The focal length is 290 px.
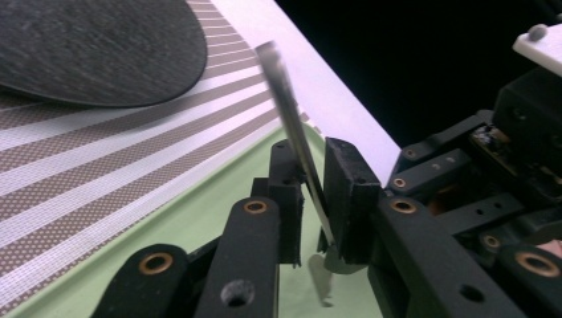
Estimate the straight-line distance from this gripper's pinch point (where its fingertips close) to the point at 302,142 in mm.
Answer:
31

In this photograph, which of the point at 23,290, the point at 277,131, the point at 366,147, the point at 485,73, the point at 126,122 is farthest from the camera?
the point at 485,73

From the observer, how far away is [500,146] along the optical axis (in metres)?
0.152

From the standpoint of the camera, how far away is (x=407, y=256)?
2.33 inches

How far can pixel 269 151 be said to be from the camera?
0.898 ft

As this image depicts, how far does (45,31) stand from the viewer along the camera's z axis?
7.33 inches

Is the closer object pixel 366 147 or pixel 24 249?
pixel 24 249

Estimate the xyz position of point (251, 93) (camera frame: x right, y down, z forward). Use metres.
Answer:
(-0.032, -0.071, 0.310)

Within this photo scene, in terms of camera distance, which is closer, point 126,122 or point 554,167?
point 554,167

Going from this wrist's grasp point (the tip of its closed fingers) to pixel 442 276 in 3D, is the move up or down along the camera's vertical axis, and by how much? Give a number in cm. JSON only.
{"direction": "down", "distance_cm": 2.0}

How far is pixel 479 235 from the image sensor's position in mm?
126

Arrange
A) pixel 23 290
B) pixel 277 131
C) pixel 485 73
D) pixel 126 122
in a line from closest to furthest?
pixel 23 290, pixel 126 122, pixel 277 131, pixel 485 73

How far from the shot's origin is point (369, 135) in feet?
1.448

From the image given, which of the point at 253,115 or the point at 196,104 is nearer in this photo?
the point at 196,104

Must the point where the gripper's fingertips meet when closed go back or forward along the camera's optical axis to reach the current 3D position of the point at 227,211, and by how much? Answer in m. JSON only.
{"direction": "forward", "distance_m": 0.097}

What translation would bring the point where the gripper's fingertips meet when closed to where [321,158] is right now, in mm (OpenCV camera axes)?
(35, -3, 209)

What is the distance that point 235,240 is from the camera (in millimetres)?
62

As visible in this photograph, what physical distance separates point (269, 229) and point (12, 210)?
0.476 ft

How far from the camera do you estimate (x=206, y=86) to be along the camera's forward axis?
27.1 cm

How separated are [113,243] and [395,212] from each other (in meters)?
0.140

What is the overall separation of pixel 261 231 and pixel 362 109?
449 mm

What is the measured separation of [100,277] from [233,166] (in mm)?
117

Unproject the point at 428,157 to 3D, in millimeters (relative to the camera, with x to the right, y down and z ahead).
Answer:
(80, -1, 156)

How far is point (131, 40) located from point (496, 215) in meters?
0.266

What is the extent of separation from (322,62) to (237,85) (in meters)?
0.227

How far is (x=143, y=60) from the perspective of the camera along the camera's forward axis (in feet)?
0.728

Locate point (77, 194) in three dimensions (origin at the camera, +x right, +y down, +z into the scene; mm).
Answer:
(-112, 19, 158)
